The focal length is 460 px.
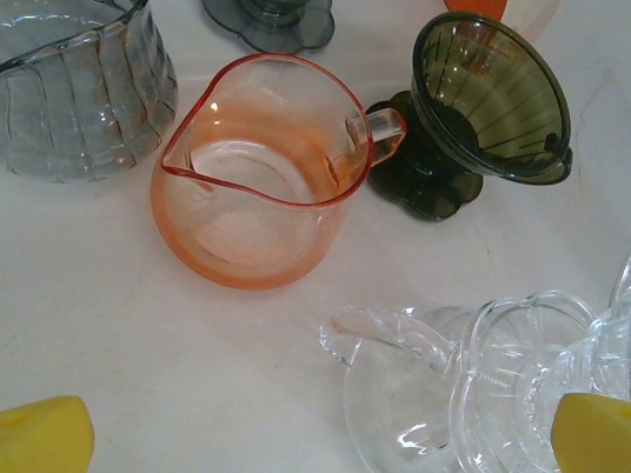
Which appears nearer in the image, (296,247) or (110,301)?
(110,301)

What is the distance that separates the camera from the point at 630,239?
39.0cm

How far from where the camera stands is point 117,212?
9.43 inches

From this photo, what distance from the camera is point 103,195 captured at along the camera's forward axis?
240 mm

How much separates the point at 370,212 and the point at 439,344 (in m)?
0.13

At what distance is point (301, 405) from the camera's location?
0.792 ft

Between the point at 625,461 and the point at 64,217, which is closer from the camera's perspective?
the point at 625,461

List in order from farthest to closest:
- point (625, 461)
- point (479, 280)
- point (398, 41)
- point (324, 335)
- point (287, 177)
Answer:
point (398, 41) → point (479, 280) → point (287, 177) → point (324, 335) → point (625, 461)

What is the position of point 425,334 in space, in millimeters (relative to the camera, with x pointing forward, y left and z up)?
(189, -45, -40)

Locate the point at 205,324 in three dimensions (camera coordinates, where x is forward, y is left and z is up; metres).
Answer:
(0.237, 0.057, -0.045)

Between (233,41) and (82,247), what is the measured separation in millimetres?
164

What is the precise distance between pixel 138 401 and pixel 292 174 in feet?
0.50

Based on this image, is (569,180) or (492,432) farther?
(569,180)

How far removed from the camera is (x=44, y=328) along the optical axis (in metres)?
0.21

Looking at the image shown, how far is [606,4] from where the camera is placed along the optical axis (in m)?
0.51

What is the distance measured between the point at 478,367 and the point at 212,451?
0.13 m

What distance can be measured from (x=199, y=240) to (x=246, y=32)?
0.14m

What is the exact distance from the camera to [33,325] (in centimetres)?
20.8

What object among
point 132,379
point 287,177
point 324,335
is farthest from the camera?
point 287,177

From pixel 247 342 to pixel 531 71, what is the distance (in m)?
0.23

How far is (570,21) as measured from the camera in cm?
47.1

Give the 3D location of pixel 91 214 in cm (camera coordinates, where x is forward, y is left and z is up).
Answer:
(23.4, 11.4, 1.1)

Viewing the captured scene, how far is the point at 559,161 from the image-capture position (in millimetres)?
260
